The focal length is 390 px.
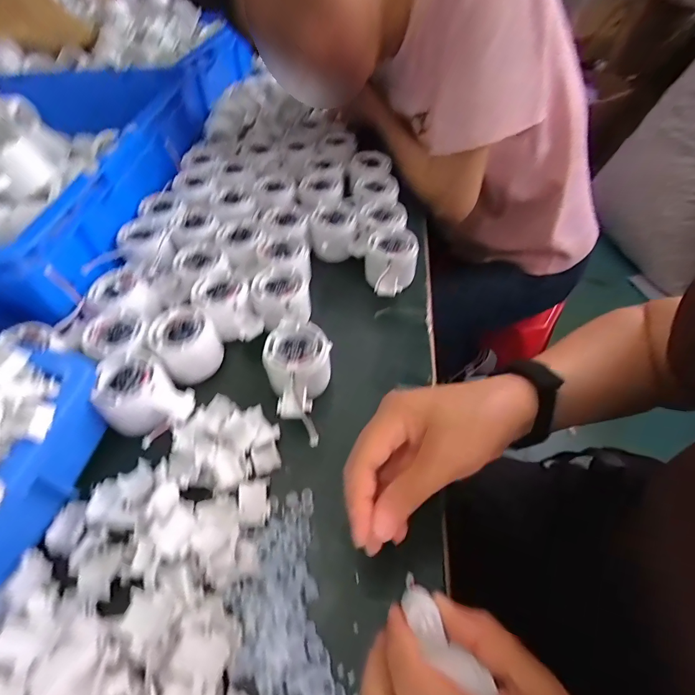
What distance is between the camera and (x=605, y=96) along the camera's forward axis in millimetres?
2118

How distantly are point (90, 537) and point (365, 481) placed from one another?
0.682 feet

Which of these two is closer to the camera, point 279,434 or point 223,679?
point 223,679

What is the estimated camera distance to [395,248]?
446mm

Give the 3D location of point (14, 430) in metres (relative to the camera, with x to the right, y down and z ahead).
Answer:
(-0.217, 0.054, 0.254)

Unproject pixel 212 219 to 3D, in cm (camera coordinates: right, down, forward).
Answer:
(-16.8, -15.9, 48.4)

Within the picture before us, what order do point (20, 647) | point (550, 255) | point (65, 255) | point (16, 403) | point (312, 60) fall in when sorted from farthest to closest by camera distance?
point (550, 255) > point (312, 60) > point (65, 255) > point (16, 403) > point (20, 647)

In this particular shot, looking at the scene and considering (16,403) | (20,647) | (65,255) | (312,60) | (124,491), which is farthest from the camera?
(312,60)

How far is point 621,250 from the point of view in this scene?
4.891ft

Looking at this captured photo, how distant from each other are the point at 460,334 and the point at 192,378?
636mm

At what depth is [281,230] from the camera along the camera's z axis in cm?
46.2

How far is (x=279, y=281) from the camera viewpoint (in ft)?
1.355

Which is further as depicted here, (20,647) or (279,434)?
(279,434)

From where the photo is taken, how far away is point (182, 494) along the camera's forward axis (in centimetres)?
30.2

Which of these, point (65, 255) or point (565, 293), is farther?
point (565, 293)

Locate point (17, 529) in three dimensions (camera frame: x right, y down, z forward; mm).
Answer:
(-227, 125, 269)

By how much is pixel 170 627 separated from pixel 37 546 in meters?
0.122

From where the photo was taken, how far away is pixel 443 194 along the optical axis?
1.907 ft

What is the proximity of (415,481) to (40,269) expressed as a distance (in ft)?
1.232

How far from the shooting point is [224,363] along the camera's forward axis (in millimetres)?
410

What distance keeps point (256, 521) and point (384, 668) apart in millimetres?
138

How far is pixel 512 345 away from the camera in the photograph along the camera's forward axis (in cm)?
86.5

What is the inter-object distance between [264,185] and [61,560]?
45.7cm
